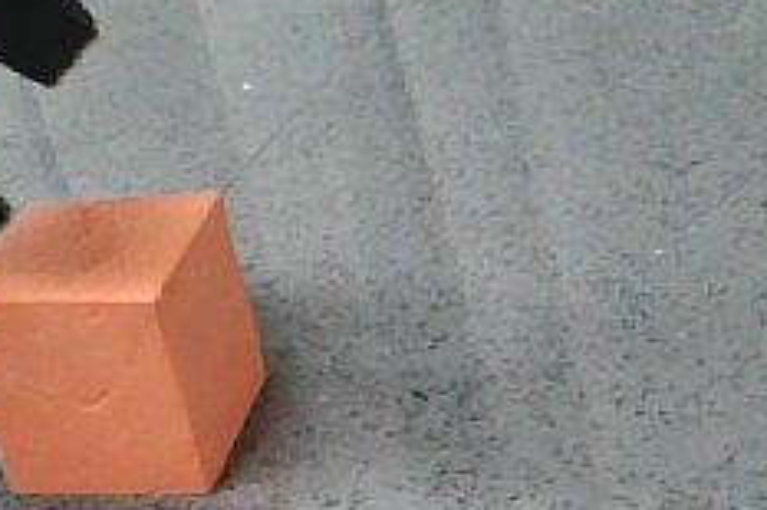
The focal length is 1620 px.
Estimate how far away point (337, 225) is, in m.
0.55
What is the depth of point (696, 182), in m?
0.52
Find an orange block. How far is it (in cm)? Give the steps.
Location: (120, 366)
Opposite edges: (99, 203), (123, 492)
Apparent span = √((123 − 99)² + (492 − 203)²) = 290 px
Physical span ≈ 8.0 cm
Depth = focal length × physical span ÷ apparent span = 1620 × 8.0 ÷ 290 = 44.7 cm
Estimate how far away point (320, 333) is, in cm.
49.1
